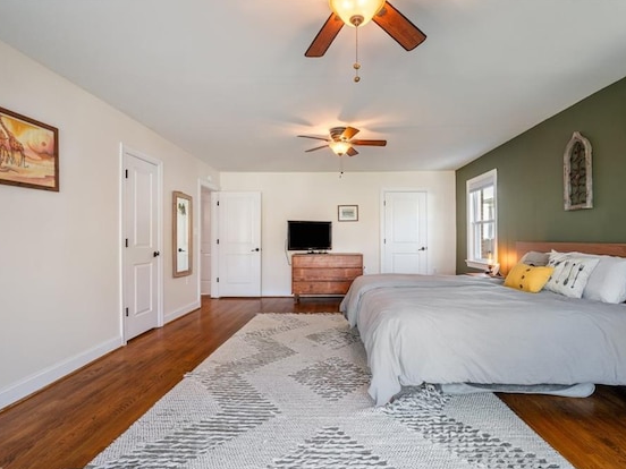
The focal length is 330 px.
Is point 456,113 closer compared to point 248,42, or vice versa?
point 248,42

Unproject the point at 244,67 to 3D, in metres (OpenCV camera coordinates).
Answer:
(-0.50, -1.23, 2.46)

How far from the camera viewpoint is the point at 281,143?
171 inches

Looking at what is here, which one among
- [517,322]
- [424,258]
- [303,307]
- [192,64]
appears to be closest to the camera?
[517,322]

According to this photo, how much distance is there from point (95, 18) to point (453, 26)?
208 cm

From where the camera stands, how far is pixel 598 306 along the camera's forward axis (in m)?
2.11

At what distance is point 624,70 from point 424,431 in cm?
298

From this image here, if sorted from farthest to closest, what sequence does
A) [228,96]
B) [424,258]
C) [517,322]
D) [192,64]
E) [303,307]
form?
1. [424,258]
2. [303,307]
3. [228,96]
4. [192,64]
5. [517,322]

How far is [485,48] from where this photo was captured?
84.7 inches

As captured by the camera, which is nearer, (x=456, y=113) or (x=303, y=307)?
(x=456, y=113)

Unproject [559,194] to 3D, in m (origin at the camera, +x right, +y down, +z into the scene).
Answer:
(2.54, -0.42, 3.30)

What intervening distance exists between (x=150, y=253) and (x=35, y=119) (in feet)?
5.88

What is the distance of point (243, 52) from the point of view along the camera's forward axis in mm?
2268

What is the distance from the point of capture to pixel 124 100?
310cm

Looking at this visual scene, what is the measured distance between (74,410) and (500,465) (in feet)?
8.03

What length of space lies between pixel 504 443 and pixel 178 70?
124 inches

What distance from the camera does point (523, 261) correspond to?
11.2 feet

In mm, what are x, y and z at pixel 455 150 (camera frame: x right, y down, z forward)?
(2044, -1211, 4659)

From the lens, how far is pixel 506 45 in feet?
6.95

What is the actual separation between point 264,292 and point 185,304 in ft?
5.48

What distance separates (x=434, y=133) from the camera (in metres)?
3.92

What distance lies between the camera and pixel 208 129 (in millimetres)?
3868
